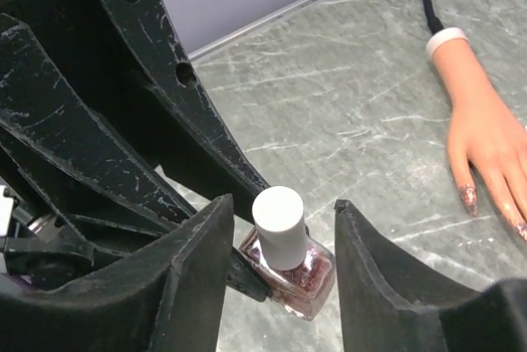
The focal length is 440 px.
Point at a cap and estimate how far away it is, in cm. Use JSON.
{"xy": [278, 205], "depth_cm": 13.2}
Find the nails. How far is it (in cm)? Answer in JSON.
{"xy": [526, 232], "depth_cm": 40.0}
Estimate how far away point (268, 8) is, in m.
0.683
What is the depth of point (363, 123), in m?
0.524
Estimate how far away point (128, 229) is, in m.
0.159
